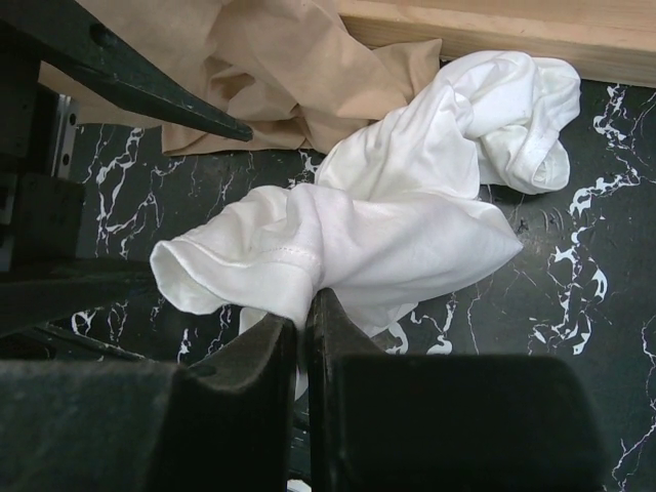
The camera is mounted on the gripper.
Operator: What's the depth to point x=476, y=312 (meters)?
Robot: That's 0.374 m.
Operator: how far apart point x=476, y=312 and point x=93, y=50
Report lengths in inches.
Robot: Just about 13.6 in.
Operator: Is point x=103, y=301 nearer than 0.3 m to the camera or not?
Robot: yes
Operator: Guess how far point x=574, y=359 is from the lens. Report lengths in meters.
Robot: Around 0.354 m.
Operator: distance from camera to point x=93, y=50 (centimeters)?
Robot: About 14.7 cm from the camera.
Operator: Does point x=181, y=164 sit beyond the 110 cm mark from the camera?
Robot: no
